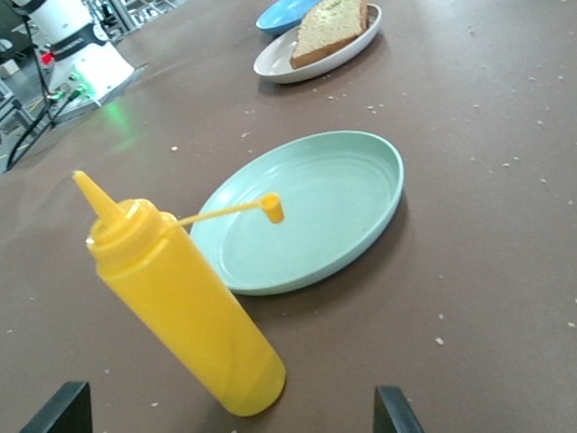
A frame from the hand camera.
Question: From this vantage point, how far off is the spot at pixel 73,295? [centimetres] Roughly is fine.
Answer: 50 centimetres

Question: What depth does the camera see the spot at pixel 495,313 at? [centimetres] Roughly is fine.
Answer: 29 centimetres

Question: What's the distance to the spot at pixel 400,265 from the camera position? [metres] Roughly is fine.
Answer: 0.35 metres

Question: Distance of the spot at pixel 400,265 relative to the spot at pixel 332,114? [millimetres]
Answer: 270 millimetres

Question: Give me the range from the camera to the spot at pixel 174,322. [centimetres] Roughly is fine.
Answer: 24 centimetres

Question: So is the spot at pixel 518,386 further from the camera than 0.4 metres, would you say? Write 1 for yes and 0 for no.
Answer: 0

